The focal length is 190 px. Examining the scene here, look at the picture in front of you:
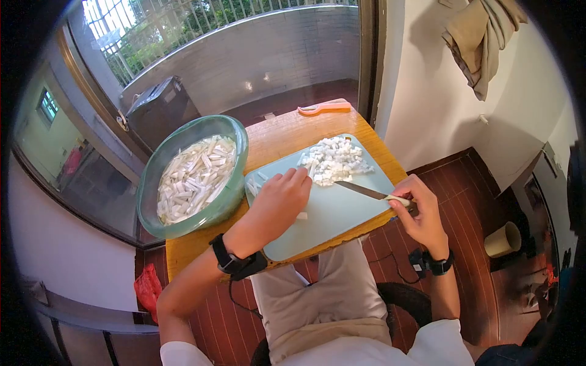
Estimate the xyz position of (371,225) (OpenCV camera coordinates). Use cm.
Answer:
(14.3, 6.9, 33.3)

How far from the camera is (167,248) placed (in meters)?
0.368

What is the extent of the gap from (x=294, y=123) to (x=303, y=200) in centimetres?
28.4

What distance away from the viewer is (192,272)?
25.9cm

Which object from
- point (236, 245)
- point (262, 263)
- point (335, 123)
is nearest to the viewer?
point (236, 245)

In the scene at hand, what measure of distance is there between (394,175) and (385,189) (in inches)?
1.88

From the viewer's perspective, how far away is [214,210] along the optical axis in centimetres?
30.6

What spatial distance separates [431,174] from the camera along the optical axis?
4.030 ft

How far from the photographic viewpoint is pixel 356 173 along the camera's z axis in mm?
386

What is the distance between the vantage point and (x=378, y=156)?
1.320ft

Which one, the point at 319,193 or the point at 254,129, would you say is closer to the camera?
the point at 319,193

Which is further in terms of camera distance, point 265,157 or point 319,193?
point 265,157

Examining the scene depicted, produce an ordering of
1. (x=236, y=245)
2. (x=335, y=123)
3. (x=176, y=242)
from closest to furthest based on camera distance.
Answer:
1. (x=236, y=245)
2. (x=176, y=242)
3. (x=335, y=123)

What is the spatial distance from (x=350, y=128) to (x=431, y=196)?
0.936 feet

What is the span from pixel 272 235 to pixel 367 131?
1.165ft

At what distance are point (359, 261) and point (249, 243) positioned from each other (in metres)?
0.405

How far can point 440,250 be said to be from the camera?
252 millimetres

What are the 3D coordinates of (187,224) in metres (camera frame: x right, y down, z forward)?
(-0.188, 0.061, 0.283)

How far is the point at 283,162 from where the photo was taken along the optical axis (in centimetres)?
43.5

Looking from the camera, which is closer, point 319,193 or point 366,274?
point 319,193

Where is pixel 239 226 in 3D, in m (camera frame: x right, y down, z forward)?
(-0.084, 0.055, 0.267)

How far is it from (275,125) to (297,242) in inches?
12.97

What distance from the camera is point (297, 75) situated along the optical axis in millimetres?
1820
